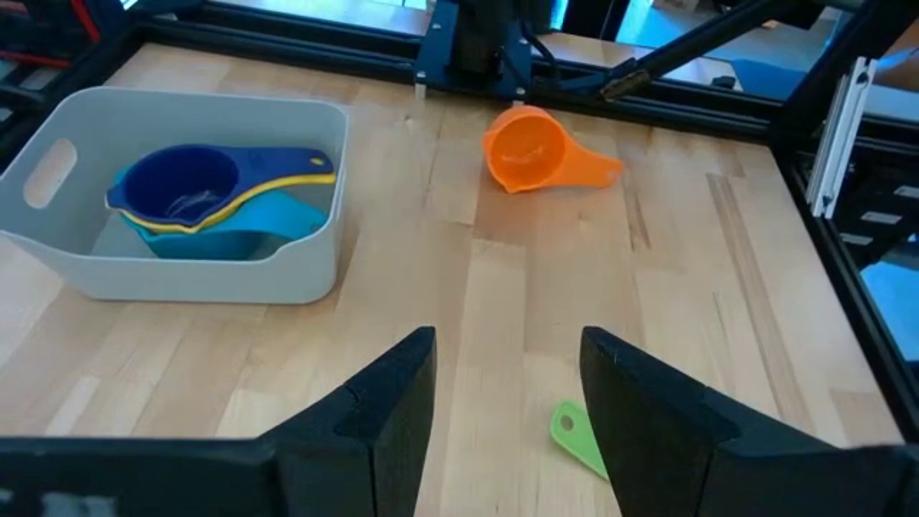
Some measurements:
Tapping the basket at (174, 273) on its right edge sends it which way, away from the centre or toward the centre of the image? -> away from the centre
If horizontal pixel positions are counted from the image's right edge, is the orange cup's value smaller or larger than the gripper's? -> smaller
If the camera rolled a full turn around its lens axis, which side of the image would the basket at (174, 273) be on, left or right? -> left
